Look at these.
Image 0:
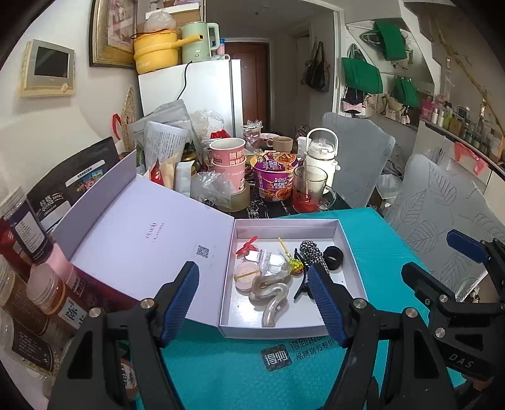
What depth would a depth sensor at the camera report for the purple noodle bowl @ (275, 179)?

0.498 m

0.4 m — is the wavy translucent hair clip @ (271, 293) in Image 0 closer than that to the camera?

yes

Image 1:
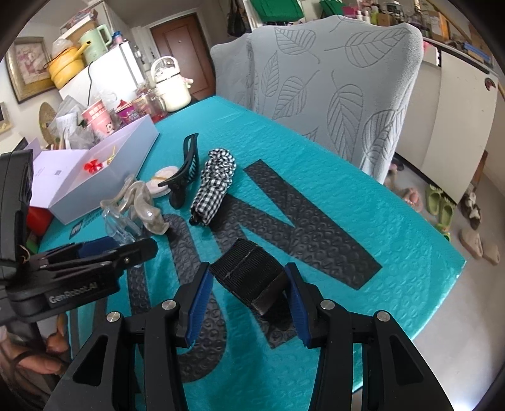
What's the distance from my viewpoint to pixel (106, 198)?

0.262 m

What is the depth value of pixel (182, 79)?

0.479 m

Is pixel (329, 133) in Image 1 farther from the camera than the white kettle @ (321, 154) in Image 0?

no

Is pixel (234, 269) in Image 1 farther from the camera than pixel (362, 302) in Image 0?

yes

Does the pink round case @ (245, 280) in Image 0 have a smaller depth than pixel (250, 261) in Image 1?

no

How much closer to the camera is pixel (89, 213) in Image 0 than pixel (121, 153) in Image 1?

0.052 m

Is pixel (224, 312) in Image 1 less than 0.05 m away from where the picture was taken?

no

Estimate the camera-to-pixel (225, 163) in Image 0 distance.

0.440 m

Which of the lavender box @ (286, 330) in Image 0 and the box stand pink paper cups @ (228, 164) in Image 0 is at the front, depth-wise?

the lavender box

